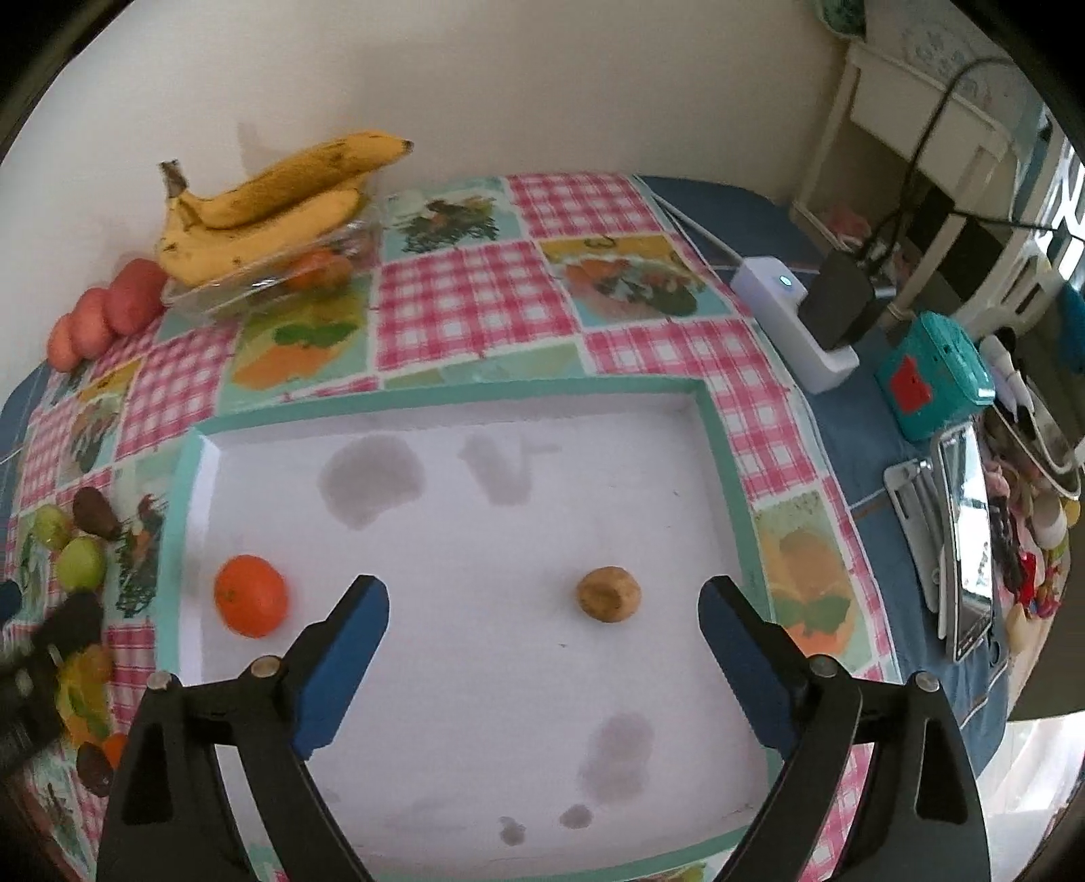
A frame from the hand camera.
Q1. How much is the width of the small brown round fruit at pixel (608, 592)? (in centimeters) Leave out the unit.
A1. 2.4

Q2. i need the depth for the small brown round fruit at pixel (608, 592)
(in centimeters) Leave out the unit.
A2. 16.4

Q3. Using depth, how far is the tray at pixel (521, 736) from the small brown round fruit at pixel (608, 592)? (in centimeters) Leave out the unit.
A3. 7.6

